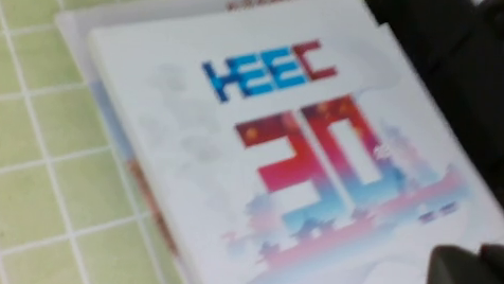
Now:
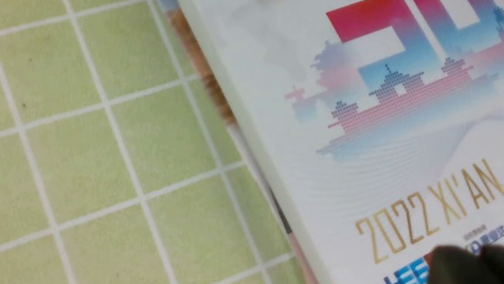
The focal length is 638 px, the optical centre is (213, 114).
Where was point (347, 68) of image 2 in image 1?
[272, 214]
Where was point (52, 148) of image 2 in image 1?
[22, 274]
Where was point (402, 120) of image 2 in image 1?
[317, 258]
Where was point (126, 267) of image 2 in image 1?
out of view
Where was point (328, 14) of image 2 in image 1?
[258, 169]
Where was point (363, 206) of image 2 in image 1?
out of view
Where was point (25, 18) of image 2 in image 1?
[9, 162]
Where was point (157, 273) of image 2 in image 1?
out of view
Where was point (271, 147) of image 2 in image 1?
[207, 278]
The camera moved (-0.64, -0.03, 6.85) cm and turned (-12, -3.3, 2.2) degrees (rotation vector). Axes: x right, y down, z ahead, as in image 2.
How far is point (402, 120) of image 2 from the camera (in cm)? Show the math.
In image 1: (317, 258)
Lens distortion: small
Corrected for the turn = (317, 258) rotated by (12, 3.3, -2.2) degrees = (355, 118)
Parallax in x = 355 − 402 = -47 px
Pixels from centre = 355 − 213 = 142 px
Depth = (focal length × move right − pixels from centre × move ahead) ÷ parallax = (638 × (-0.64) − 142 × 6.85) ÷ (-47) = (-408.32 − 972.7) ÷ (-47) = -1381.02 ÷ (-47) = 29.4 cm
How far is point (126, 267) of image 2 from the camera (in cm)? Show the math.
In image 1: out of view, so can't triangulate
Estimated depth ≈ 27.8 cm
